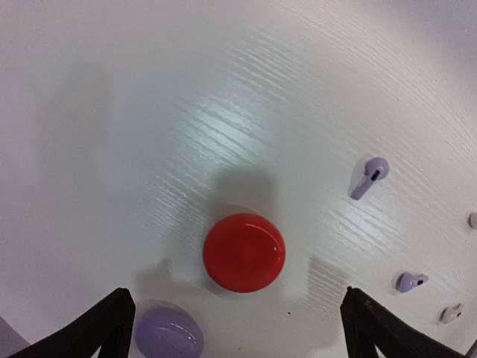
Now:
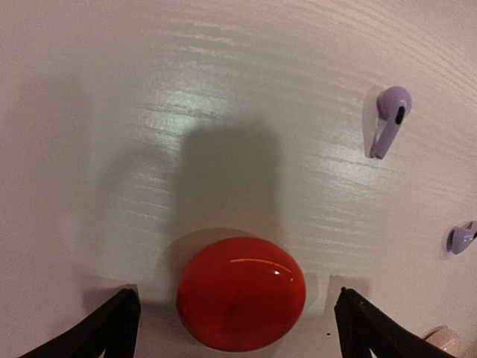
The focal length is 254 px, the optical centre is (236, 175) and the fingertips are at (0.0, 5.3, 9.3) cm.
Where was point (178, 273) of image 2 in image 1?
[208, 229]
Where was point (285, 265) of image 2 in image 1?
[274, 236]
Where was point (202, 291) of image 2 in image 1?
[223, 237]
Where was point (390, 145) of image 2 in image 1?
[364, 193]
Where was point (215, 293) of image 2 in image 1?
[229, 240]
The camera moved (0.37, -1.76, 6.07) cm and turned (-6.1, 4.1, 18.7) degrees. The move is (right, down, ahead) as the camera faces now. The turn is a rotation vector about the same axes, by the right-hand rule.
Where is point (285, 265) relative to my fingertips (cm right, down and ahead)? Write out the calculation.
In image 1: (274, 236)
Lens distortion: small
Without the rotation = (274, 236) rotated by (6.1, -4.1, -18.7) degrees = (268, 196)
Shift in y = 196 - 265 = -69 px
Pixels from centre = 196 - 175 = 21 px
Depth = (focal length · move down - pixels from centre · move ahead) / shift = (254 · (-1.76) - 21 · 6.07) / (-69) = (-447.04 - 127.47) / (-69) = -574.51 / (-69) = 8.3 cm
Right of the camera ≈ 1.7 cm
Down from the camera ≈ 3.1 cm
Offset = (right, down, depth) - fingertips = (1.7, 3.1, 8.3) - (0.0, 5.3, 9.3) = (1.7, -2.2, -1.0) cm
If I closed now, would that point be between the fingertips? no
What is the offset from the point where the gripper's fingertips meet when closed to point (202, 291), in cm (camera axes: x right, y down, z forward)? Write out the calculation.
In image 1: (223, 237)
Lens distortion: too large to triangulate
Depth by eye ≈ 8.1 cm
Right of the camera ≈ -1.2 cm
Down from the camera ≈ 4.0 cm
Offset = (right, down, depth) - fingertips = (-1.2, 4.0, 8.1) - (0.0, 5.3, 9.3) = (-1.2, -1.3, -1.2) cm
If I closed now, would that point be between the fingertips? maybe
